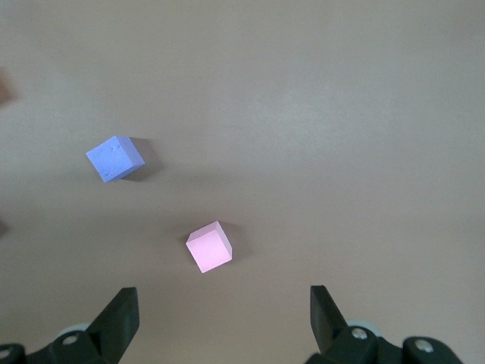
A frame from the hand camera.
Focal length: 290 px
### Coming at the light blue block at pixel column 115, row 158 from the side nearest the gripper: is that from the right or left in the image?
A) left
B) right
B

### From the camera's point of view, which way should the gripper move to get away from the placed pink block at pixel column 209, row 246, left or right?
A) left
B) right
B

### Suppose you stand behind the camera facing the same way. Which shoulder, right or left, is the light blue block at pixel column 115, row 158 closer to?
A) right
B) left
B

